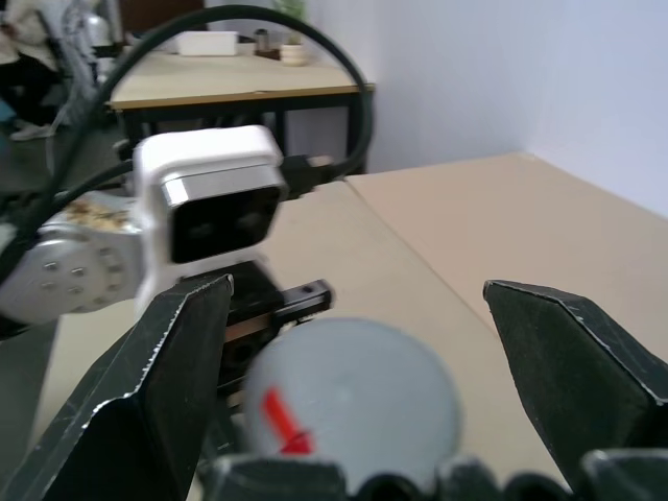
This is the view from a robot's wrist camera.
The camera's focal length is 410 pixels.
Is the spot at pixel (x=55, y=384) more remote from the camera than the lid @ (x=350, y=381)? yes
